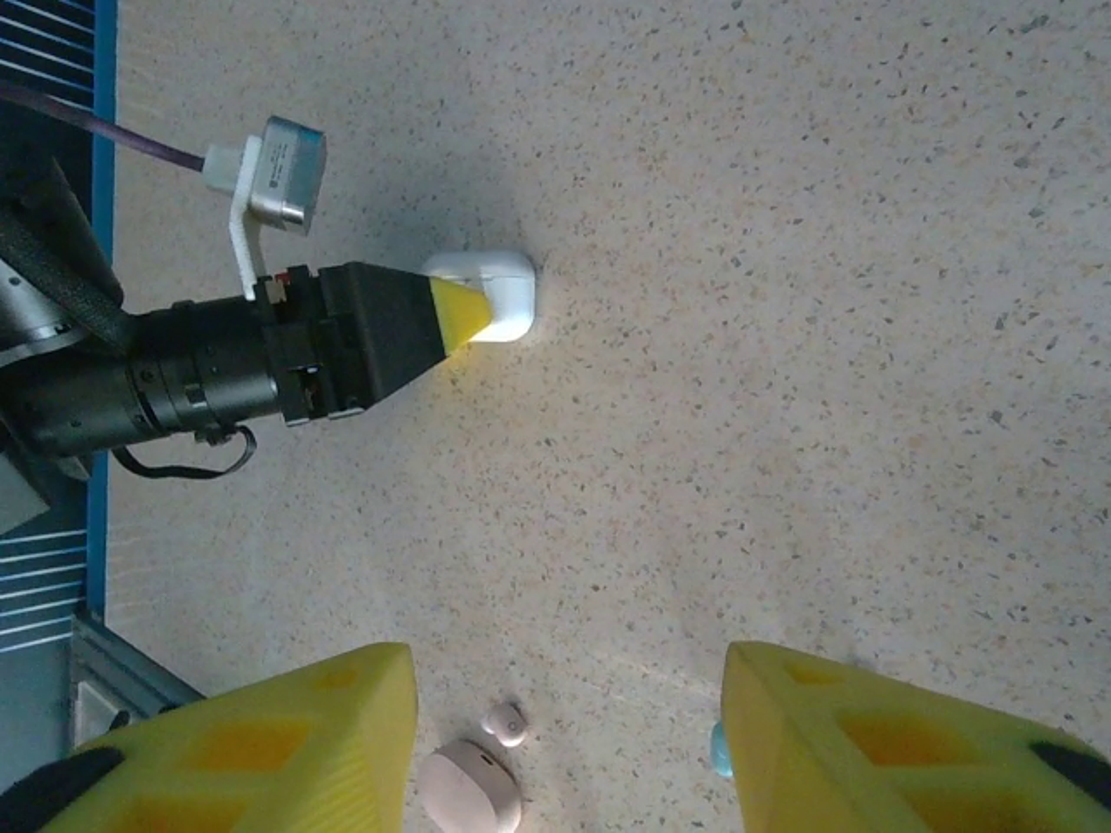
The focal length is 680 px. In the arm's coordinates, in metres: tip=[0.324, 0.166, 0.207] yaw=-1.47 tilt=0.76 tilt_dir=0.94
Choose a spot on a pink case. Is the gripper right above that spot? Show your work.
Pink case: at (473, 790)
Going straight down, the gripper lands at: (870, 519)
Offset right in the image ≈ -0.188 m
Offset up in the image ≈ -0.149 m
Image right, in the arm's axes = (cos(yaw), sin(yaw)) = (cos(-1.47), sin(-1.47)) = (0.101, -0.995)
Image up, in the arm's axes = (-sin(yaw), cos(yaw)) = (0.995, 0.101)
Move = offset right · image right + offset up · image up = -0.188 · (0.101, -0.995) + (-0.149) · (0.995, 0.101) = (-0.167, 0.172) m
Target = tip + move = (0.324, 0.166) + (-0.167, 0.172) = (0.157, 0.338) m
Distance to move = √((-0.167)² + 0.172²) = 0.240 m
Lined up (within 0.02 m)? 0.240 ≥ 0.02, so no
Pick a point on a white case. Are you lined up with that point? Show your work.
White case: at (486, 292)
Going straight down, the gripper lands at: (870, 519)
Offset right in the image ≈ -0.164 m
Offset up in the image ≈ 0.103 m
Image right, in the arm's axes = (cos(yaw), sin(yaw)) = (cos(-1.47), sin(-1.47)) = (0.101, -0.995)
Image up, in the arm's axes = (-sin(yaw), cos(yaw)) = (0.995, 0.101)
Move = offset right · image right + offset up · image up = -0.164 · (0.101, -0.995) + 0.103 · (0.995, 0.101) = (0.086, 0.174) m
Target = tip + move = (0.324, 0.166) + (0.086, 0.174) = (0.410, 0.340) m
Distance to move = √(0.086² + 0.174²) = 0.194 m
Lined up (within 0.02 m)? 0.194 ≥ 0.02, so no
